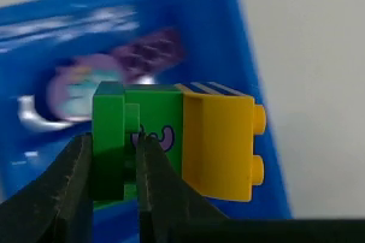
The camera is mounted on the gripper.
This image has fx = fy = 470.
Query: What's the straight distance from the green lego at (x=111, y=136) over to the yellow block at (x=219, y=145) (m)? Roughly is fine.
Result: 0.03 m
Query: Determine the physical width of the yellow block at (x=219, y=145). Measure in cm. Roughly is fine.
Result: 2 cm
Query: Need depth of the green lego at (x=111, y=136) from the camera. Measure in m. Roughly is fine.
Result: 0.14 m
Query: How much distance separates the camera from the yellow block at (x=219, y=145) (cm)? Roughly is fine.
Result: 14 cm
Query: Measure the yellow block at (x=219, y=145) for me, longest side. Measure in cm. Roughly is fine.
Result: 3 cm
